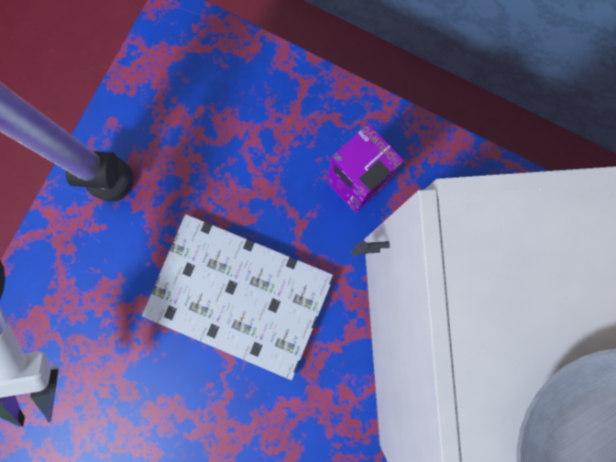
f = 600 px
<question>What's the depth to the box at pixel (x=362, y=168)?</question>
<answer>about 30.5 inches</answer>
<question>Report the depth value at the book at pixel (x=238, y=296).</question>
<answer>about 36.1 inches</answer>
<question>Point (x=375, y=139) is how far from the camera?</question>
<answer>about 30.6 inches</answer>
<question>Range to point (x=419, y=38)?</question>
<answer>about 59.8 inches</answer>
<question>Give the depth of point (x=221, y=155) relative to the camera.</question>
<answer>about 38.2 inches</answer>
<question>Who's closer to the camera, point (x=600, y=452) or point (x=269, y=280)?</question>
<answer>point (x=600, y=452)</answer>
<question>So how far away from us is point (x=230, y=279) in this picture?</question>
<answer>about 36.2 inches</answer>
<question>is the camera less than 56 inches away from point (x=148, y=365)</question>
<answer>yes</answer>
